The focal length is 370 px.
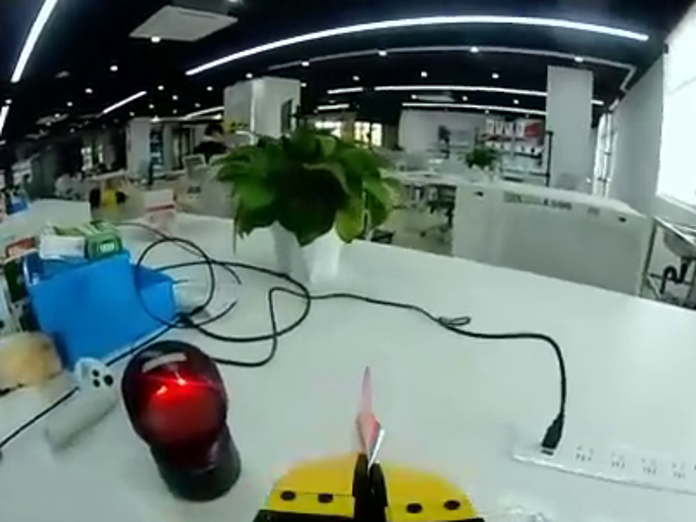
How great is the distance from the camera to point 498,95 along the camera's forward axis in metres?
4.673

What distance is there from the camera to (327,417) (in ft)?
1.226

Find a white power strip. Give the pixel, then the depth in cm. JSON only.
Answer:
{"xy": [622, 465], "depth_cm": 25.4}

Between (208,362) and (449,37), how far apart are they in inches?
197.25

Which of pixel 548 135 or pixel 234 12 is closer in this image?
pixel 234 12

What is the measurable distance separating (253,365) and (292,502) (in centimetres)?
41.7

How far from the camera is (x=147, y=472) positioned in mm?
276

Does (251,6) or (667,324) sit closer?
(667,324)

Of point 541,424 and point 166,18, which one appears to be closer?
point 541,424

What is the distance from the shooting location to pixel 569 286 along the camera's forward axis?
28.66 inches

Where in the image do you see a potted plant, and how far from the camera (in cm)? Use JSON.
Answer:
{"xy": [306, 194], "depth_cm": 62.9}

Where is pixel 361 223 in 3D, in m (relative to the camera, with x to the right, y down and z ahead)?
(0.024, -0.066, 0.651)

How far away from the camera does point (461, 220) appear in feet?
9.340

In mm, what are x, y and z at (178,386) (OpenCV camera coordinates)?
(-128, 90, 240)

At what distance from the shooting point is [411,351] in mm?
501

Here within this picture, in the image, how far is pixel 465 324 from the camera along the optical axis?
577mm

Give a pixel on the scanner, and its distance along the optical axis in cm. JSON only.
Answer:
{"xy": [180, 419], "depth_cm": 23.8}

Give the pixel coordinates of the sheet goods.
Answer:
(366, 419)

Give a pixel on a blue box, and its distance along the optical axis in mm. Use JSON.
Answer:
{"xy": [99, 306], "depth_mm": 425}

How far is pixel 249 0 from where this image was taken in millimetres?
3061

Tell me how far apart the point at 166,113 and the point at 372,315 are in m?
6.501

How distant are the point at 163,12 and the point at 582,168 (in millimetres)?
5354
